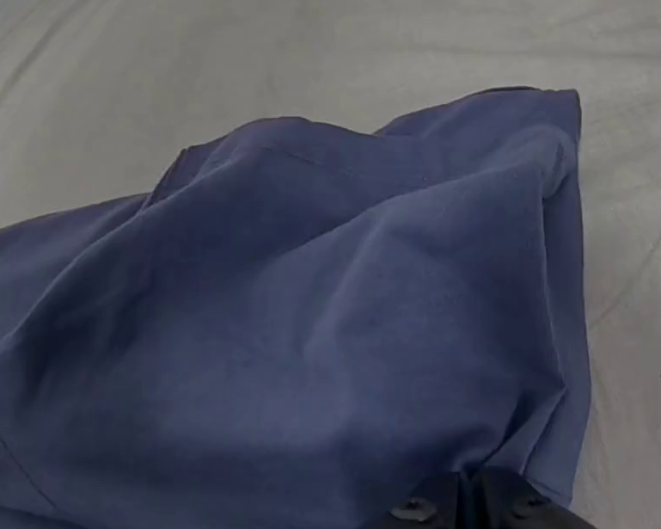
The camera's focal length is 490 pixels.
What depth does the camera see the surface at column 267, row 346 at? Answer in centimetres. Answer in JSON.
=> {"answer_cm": 15.0}
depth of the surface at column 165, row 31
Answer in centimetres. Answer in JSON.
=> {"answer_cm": 36.9}
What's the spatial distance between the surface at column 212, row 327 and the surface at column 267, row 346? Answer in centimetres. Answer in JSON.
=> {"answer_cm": 2.4}
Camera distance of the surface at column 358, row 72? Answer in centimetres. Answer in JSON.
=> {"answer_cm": 24.3}
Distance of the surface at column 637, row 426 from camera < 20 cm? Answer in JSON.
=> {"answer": true}
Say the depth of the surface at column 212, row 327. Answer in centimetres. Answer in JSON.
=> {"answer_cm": 16.2}
